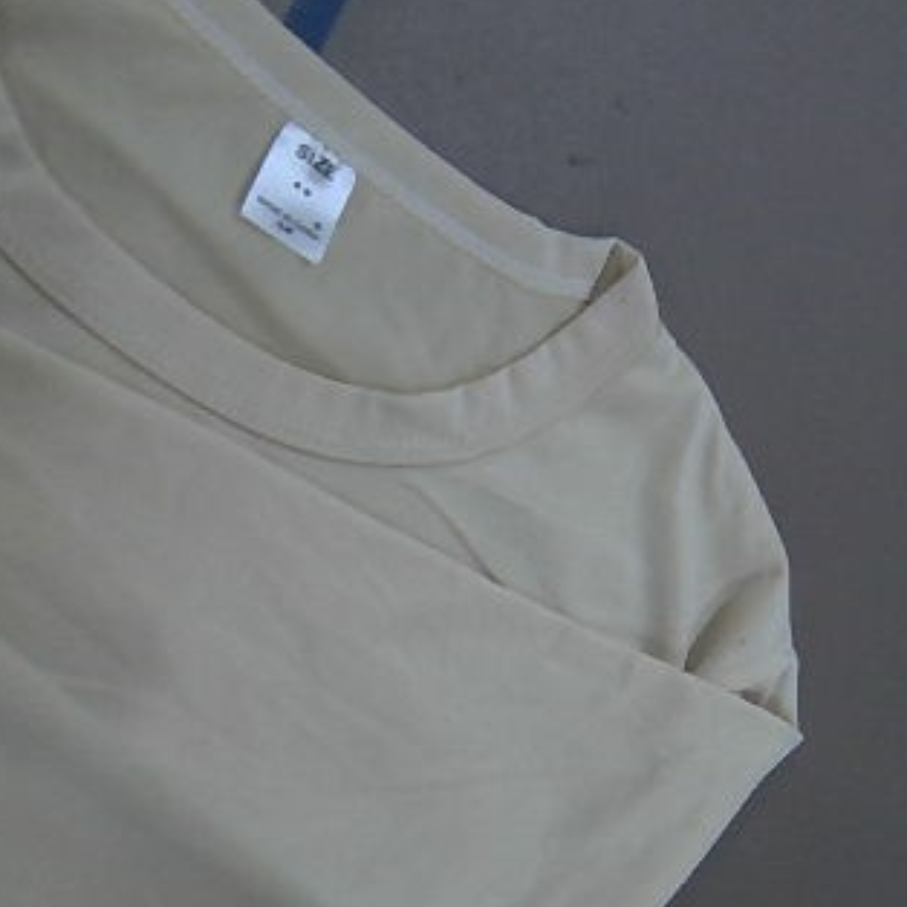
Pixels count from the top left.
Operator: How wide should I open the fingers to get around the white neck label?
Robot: The white neck label is roughly 2.1 cm across.
